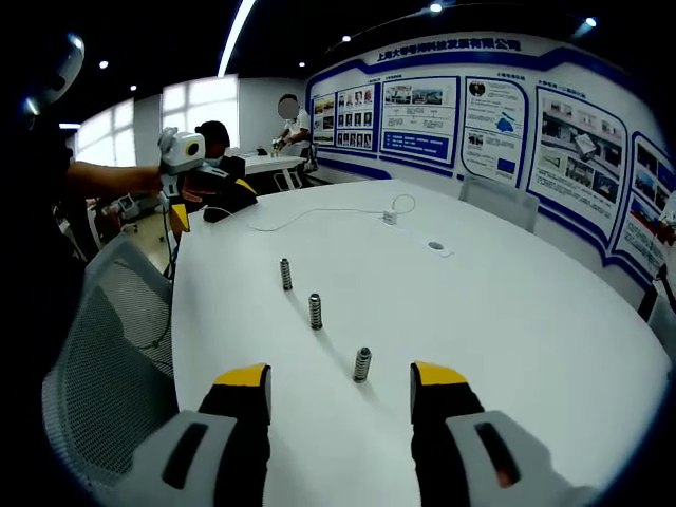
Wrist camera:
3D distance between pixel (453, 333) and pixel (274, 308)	28.0 centimeters
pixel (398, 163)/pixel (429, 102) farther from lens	Pixel (398, 163)
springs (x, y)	(314, 310)
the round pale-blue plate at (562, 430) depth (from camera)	Round pale-blue plate not found
